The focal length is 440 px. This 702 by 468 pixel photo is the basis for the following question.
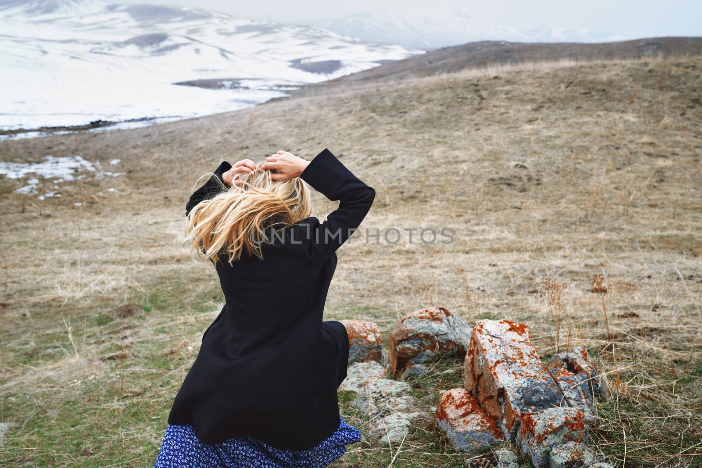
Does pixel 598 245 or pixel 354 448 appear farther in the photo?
pixel 598 245

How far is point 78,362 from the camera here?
15.5ft

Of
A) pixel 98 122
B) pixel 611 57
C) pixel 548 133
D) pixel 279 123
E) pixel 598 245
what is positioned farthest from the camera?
pixel 611 57

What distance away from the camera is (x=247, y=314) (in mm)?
1969

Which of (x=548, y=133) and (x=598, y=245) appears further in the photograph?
(x=548, y=133)

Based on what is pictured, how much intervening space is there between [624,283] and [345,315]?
3634 millimetres

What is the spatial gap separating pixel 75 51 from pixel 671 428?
7508 cm

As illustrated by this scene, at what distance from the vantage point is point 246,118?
67.5 ft

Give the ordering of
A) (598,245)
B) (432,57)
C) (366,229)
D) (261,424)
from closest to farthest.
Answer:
1. (261,424)
2. (598,245)
3. (366,229)
4. (432,57)

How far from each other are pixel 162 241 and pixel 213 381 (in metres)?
8.53

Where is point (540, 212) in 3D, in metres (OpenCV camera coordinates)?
(4.21, -0.48, 9.84)

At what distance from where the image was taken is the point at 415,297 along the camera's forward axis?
19.4ft

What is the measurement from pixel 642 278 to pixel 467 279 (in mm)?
2281

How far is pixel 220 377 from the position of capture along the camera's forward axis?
1.94 meters

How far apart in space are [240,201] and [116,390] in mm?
3238

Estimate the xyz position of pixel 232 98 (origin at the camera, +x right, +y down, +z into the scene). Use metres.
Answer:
(-9.74, -11.13, 36.53)

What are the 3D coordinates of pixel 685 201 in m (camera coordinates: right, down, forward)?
(7.23, -0.70, 9.58)

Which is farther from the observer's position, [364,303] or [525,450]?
[364,303]

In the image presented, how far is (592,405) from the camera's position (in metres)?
2.79

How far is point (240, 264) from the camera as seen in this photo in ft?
6.48

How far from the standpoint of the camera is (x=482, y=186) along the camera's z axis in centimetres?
1153

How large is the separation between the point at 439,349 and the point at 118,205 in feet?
40.2

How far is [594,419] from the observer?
8.91ft
